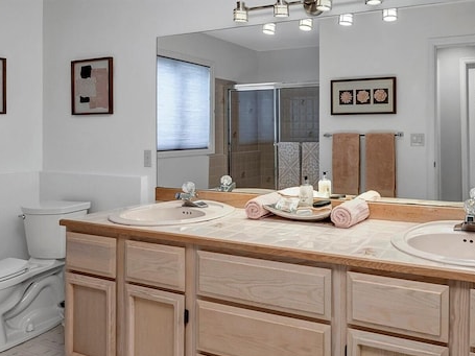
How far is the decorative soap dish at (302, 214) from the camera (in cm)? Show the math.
Opposite edges: (267, 210), (331, 213)
Real span ≈ 28.7 cm
Apparent span = √((331 − 267)² + (213 − 210)²) = 64 px
Focal length ≈ 490 px
Depth = focal length × real span / apparent span = 490 × 28.7 / 64 = 219.7 cm
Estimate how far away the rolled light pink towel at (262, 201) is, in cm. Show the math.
Opposite edges: (245, 213), (281, 197)
Real span ≈ 18.4 cm
Apparent span = √((281 − 245)² + (213 − 197)²) = 39 px
Depth = focal length × real span / apparent span = 490 × 18.4 / 39 = 231.2 cm
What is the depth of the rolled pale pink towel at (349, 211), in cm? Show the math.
Opposite edges: (331, 222), (368, 204)
Real span ≈ 17.2 cm
Apparent span = √((368 − 331)² + (222 − 204)²) = 41 px
Depth = focal length × real span / apparent span = 490 × 17.2 / 41 = 205.6 cm
